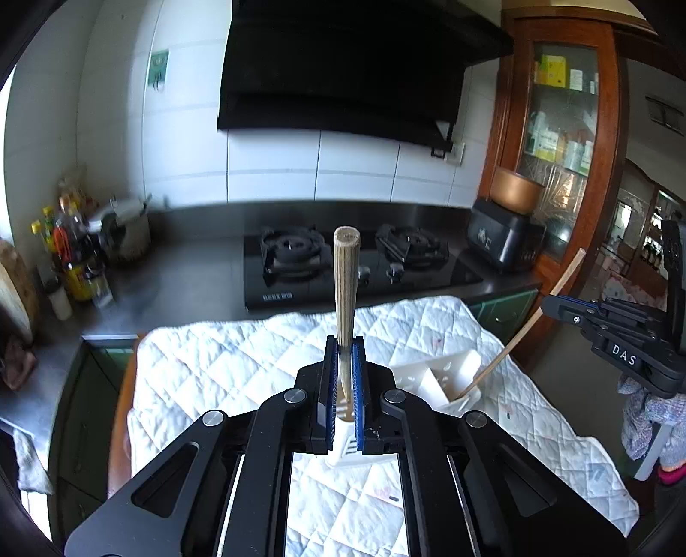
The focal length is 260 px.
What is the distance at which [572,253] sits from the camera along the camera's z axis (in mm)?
779

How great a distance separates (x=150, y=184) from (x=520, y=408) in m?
1.22

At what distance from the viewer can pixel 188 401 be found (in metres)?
0.33

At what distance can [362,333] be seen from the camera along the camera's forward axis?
518 millimetres

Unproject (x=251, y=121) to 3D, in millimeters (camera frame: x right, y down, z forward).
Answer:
(-298, -492, 693)

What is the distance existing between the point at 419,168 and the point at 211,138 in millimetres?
838

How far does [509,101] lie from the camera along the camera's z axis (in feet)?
2.91

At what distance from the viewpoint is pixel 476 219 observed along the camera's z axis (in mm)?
955

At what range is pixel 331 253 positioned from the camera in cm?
76.4

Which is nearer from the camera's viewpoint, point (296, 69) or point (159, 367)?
point (159, 367)

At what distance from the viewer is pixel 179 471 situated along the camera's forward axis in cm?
4.4

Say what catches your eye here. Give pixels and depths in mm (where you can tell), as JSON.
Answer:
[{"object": "white quilted cloth", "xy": [240, 356], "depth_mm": 425}, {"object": "wooden cabinet", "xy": [561, 129]}, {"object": "wooden chopstick", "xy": [346, 291]}, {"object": "white slotted utensil holder", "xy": [433, 377], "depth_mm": 288}]

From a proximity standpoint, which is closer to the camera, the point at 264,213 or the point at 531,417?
the point at 531,417

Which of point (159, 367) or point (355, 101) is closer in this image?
point (159, 367)

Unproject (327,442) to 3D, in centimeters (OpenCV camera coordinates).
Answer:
(-0.5, 4.7, 6.4)

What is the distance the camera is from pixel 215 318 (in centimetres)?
52.8

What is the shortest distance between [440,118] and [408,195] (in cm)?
37.1

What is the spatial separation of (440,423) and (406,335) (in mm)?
473
